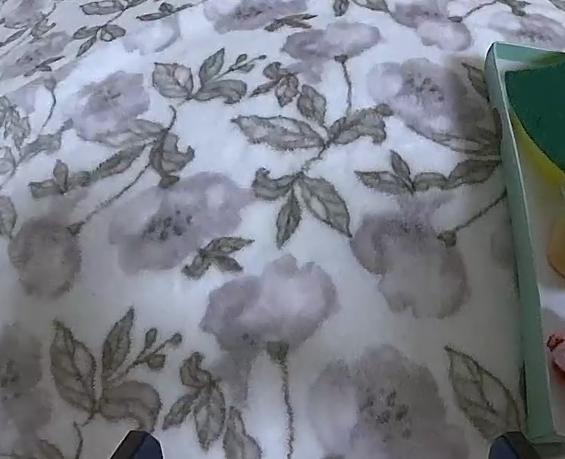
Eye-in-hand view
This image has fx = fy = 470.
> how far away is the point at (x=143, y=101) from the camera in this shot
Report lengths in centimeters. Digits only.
31
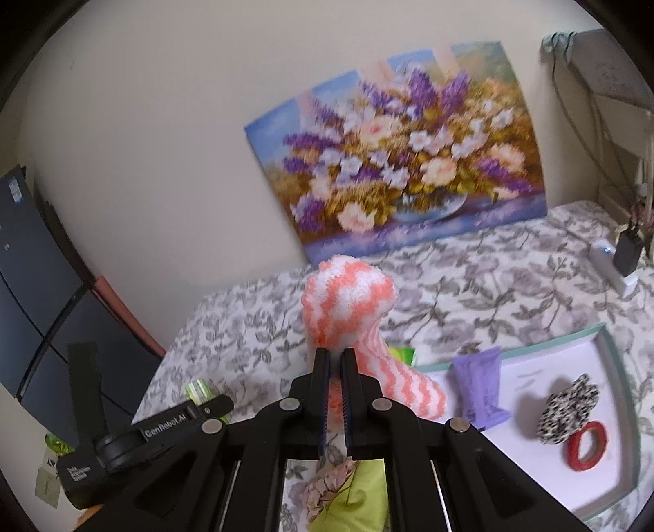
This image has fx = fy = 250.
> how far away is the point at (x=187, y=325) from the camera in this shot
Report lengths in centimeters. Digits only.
75
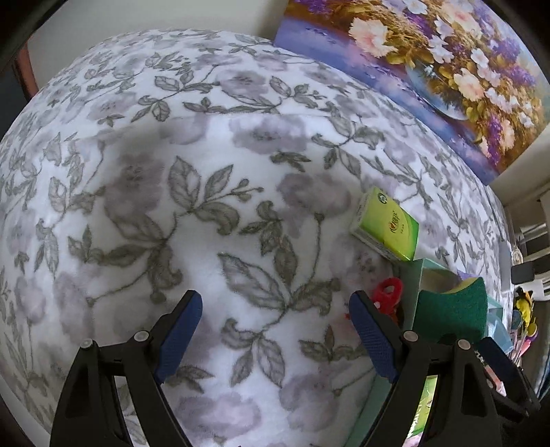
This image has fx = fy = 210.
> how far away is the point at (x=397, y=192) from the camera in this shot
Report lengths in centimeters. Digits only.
21
